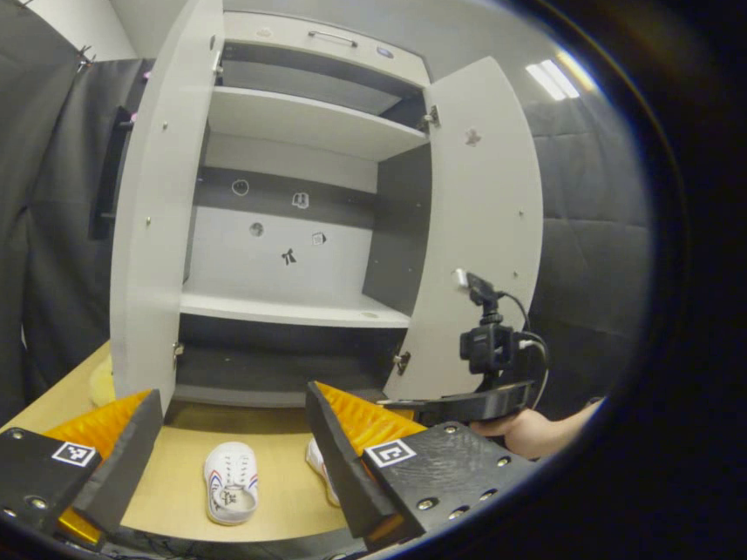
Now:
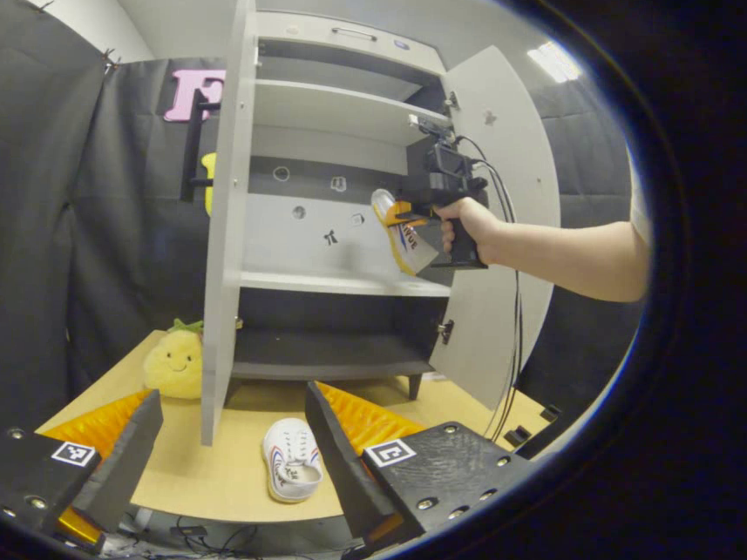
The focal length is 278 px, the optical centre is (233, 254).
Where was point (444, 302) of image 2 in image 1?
[401, 333]
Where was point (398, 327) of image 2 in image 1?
[358, 350]
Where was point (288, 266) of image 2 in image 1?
[241, 285]
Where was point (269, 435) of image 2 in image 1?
[211, 458]
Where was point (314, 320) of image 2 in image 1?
[266, 339]
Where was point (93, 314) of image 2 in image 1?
[49, 321]
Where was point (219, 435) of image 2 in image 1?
[160, 455]
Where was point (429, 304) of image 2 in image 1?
[386, 334]
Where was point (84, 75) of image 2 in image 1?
[56, 73]
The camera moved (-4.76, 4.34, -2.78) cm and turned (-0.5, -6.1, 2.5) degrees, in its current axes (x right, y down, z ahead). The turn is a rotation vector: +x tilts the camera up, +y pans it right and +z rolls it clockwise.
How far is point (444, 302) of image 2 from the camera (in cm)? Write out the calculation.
Same point in image 1: (401, 333)
Lens distortion: too large to triangulate
Depth ≈ 47.8 cm
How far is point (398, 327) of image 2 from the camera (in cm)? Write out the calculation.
Same point in image 1: (358, 350)
Lens distortion: too large to triangulate
Depth ≈ 67.1 cm
